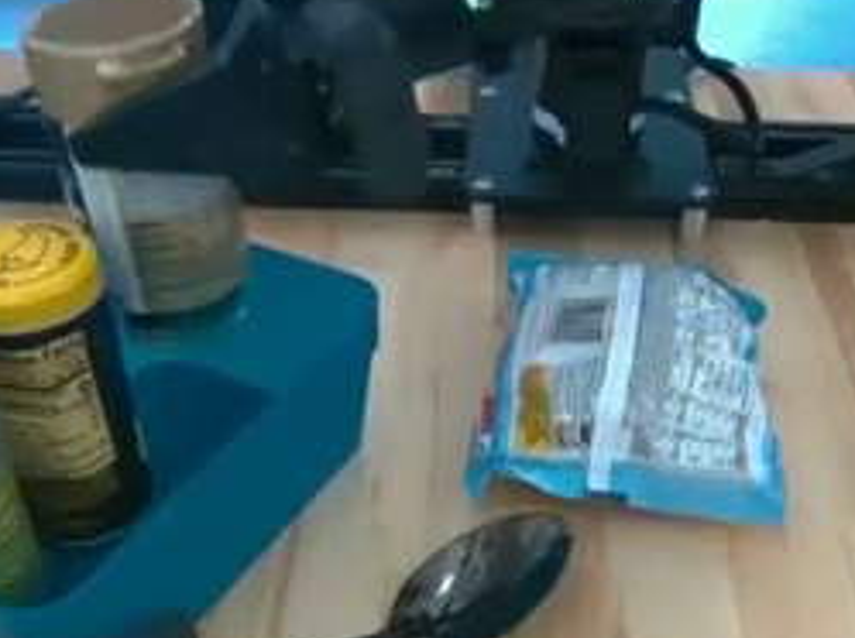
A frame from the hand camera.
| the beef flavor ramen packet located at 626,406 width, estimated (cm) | 9.9 |
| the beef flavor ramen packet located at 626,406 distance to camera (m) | 0.411 |
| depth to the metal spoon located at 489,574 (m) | 0.369 |
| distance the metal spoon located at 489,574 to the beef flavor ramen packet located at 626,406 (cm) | 8.8 |
